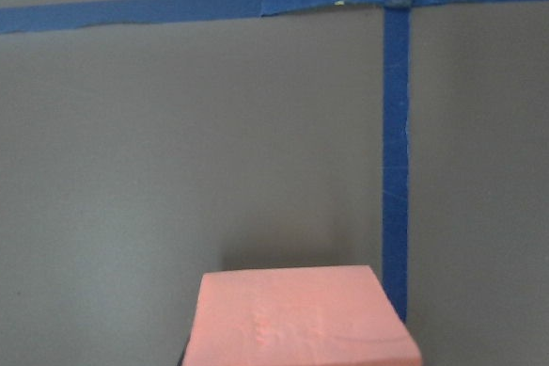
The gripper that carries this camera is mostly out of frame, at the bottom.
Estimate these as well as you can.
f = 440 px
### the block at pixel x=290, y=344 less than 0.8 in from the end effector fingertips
No.

